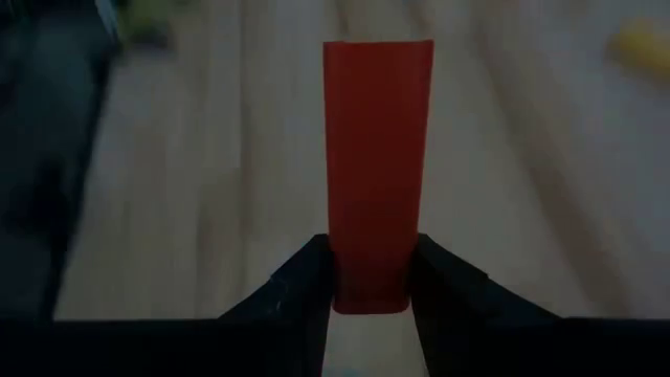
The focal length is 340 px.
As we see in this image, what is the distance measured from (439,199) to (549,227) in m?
0.08

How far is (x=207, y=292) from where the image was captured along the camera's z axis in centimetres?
29.5

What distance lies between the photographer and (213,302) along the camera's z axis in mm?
290

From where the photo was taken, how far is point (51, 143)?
0.40 meters

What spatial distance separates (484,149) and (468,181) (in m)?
0.03

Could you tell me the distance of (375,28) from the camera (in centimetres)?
38.2

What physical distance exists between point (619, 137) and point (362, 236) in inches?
11.26

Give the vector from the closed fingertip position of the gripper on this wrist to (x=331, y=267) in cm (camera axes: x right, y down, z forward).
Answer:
(-1.2, 0.2, -1.7)

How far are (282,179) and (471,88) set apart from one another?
0.650ft

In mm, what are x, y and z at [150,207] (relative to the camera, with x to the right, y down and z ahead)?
(-192, 18, 349)

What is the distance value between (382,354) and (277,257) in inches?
4.50

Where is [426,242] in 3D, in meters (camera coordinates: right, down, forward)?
(0.026, 0.015, 0.099)

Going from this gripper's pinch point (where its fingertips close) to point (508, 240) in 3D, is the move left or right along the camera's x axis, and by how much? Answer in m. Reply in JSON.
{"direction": "right", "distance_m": 0.118}

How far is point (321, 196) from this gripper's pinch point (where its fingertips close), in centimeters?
20.2

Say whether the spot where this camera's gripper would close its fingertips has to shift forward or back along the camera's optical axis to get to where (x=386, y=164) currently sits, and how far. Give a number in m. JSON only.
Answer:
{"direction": "back", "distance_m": 0.025}

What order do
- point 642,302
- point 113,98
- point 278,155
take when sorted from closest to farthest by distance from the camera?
point 642,302, point 278,155, point 113,98

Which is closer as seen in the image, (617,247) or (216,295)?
(617,247)

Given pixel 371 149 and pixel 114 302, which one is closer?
pixel 371 149

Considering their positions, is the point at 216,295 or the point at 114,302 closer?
the point at 216,295

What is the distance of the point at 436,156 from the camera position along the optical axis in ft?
0.98

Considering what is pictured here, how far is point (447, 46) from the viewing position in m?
0.35

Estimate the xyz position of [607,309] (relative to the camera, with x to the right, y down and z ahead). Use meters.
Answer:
(0.179, 0.079, 0.224)

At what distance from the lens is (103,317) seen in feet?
1.01

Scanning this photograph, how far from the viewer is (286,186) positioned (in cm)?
32.2

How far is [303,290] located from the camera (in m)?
0.07

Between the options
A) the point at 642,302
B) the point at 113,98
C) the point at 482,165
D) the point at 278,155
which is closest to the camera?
the point at 642,302

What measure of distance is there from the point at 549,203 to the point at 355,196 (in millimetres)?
235
